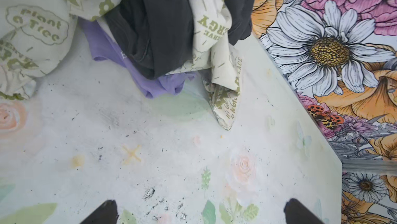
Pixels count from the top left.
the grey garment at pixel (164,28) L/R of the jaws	left
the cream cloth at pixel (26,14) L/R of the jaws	left
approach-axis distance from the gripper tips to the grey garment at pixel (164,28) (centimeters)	16.7
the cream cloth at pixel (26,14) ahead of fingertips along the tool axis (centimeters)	12.8
